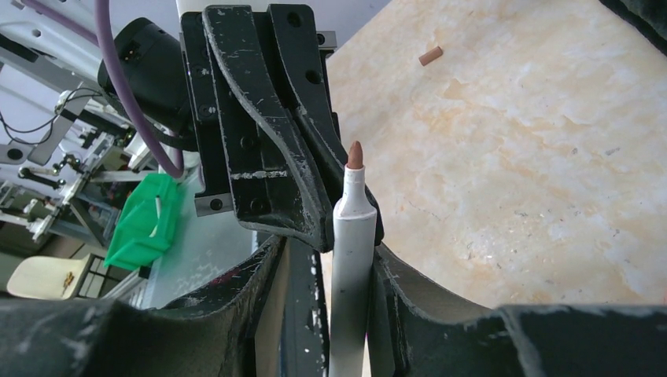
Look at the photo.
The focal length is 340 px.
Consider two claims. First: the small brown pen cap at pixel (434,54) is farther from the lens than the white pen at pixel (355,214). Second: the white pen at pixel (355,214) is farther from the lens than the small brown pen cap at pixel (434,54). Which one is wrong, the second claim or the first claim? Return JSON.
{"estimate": "the second claim"}
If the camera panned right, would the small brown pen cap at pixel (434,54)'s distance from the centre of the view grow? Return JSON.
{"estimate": "no"}
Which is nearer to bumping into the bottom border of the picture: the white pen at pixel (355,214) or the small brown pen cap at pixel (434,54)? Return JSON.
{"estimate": "the white pen"}
